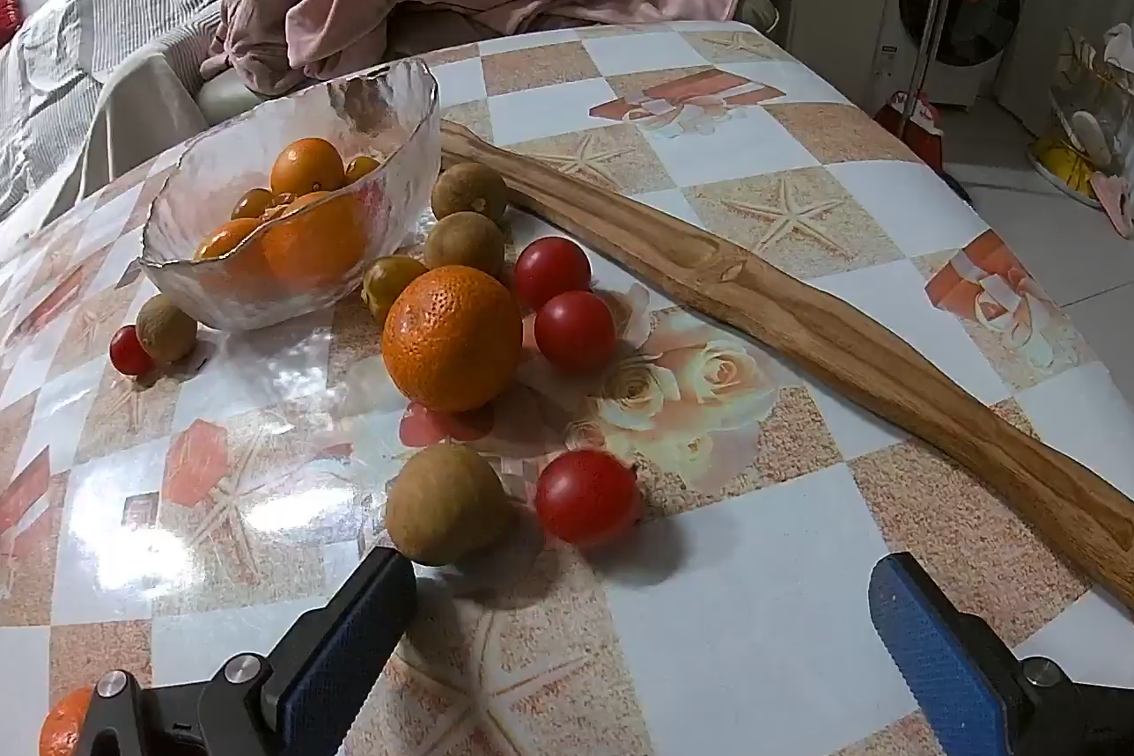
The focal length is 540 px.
If you spun the picture half a turn, which of the small brown round fruit at (475, 187) or the red cherry tomato at (588, 497) would sit higher in the frame?
A) the red cherry tomato B) the small brown round fruit
A)
Suppose a sound pulse were emitted from the camera. Which would it hit sooner, the small brown round fruit at (475, 187) or the red cherry tomato at (588, 497)?
A) the red cherry tomato B) the small brown round fruit
A)
